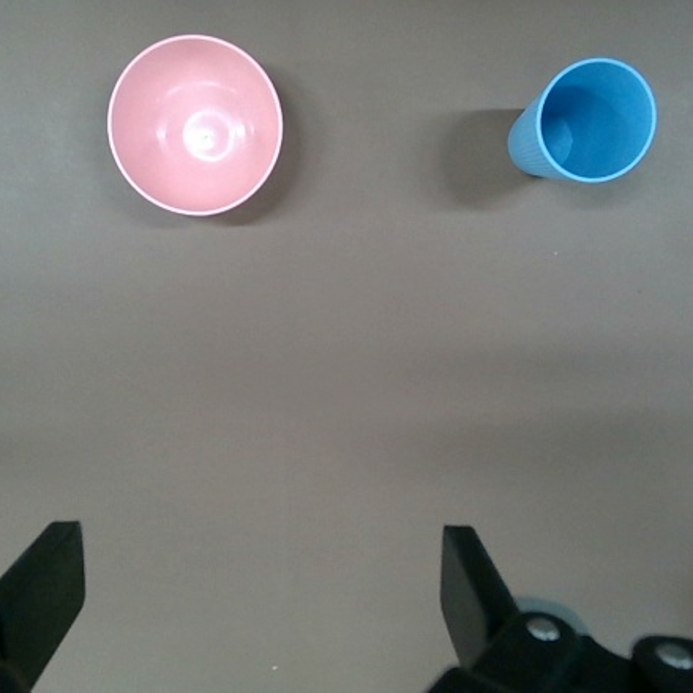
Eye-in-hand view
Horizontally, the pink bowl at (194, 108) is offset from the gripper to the left.
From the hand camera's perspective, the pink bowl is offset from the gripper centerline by 8 inches up.
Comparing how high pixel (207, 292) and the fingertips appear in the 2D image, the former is higher.
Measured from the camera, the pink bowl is 20 inches away.
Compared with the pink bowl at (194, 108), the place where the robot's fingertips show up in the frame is lower.
